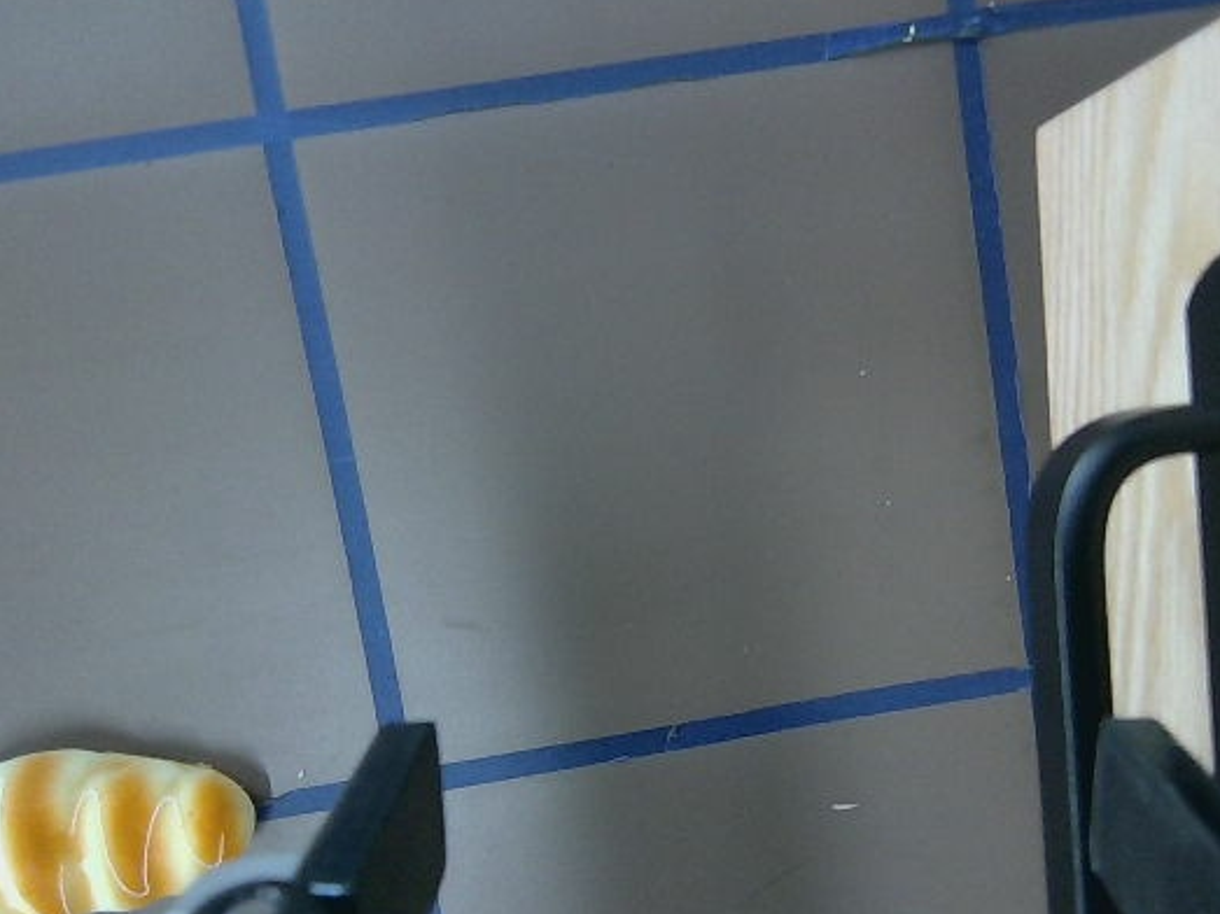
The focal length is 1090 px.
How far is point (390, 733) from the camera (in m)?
0.138
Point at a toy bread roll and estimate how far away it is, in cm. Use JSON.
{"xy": [54, 838], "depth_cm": 36.2}
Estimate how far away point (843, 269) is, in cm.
38.7
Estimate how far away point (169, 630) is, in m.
0.388
